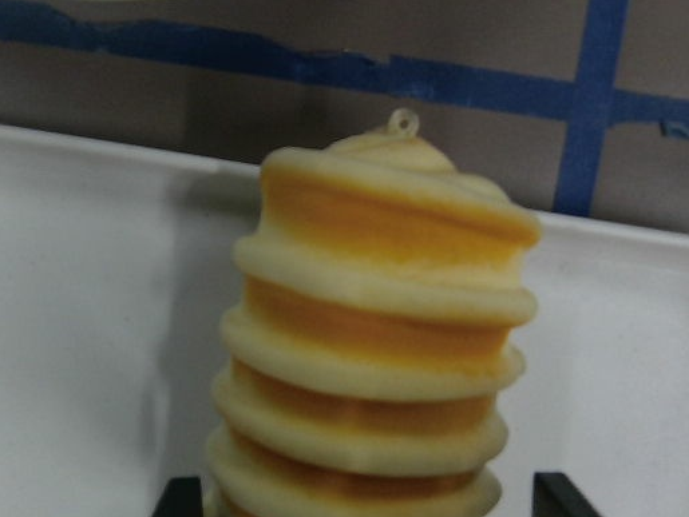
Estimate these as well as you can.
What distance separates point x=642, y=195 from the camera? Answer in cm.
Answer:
16.4 centimetres
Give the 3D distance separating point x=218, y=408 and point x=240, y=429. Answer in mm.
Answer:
8 millimetres
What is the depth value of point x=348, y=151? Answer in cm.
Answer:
12.3 centimetres
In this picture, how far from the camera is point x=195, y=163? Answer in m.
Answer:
0.151 metres
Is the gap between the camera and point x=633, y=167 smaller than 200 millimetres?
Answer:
Yes
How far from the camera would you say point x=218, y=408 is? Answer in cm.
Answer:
13.0 centimetres
